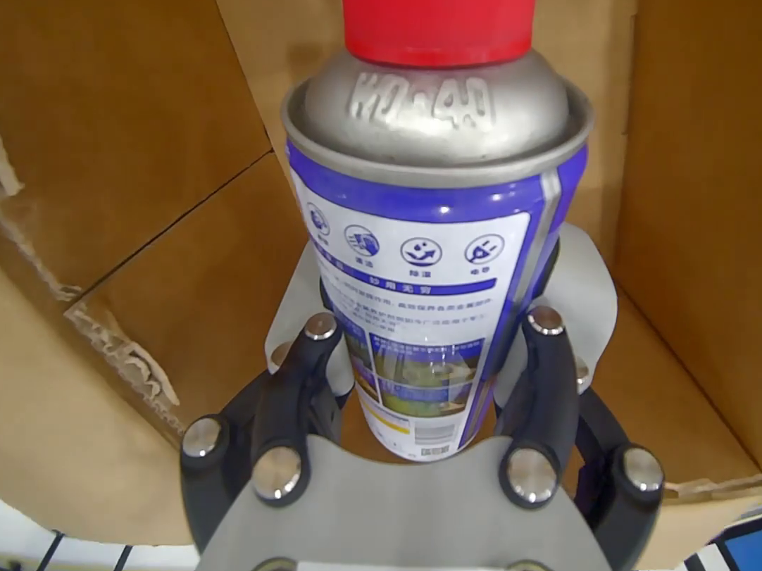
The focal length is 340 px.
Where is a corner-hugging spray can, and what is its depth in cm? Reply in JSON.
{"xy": [439, 153], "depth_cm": 5.6}
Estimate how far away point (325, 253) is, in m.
0.075
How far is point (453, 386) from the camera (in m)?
0.094
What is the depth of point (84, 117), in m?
0.094
